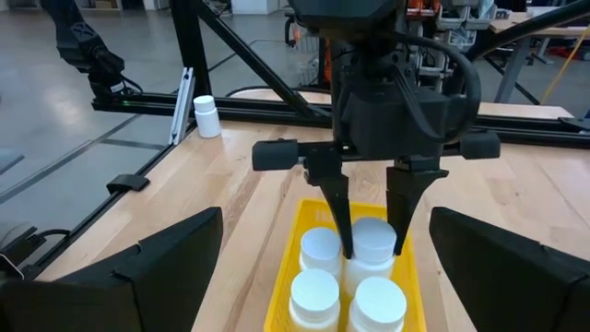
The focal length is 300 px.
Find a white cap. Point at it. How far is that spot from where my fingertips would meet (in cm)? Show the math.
Where the fingertips would meet: pixel (324, 218), depth: about 10.9 cm
White cap: pixel (373, 233), depth: about 23.6 cm
Forward = object depth - fingertip depth = 23.6 - 10.9 = 12.7 cm
Right of the fingertips: about 5.1 cm
Down from the fingertips: about 3.4 cm
Straight-line distance = sqrt(forward^2 + right^2 + down^2) = sqrt(12.7^2 + 5.1^2 + 3.4^2) = 14.1 cm
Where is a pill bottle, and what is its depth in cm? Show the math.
Pixel: (320, 256)
Edges: (300, 251), (340, 255)
Apparent span = sqrt((340 - 300)^2 + (255 - 251)^2) = 40 px
Actual span: about 3.3 cm
Depth = focal length * actual span / apparent span = 300 * 3.3 / 40 = 24.8 cm
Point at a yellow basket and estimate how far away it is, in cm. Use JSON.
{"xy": [314, 215], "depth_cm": 32.3}
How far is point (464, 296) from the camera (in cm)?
8.8
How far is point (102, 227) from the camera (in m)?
0.38
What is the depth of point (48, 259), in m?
0.34
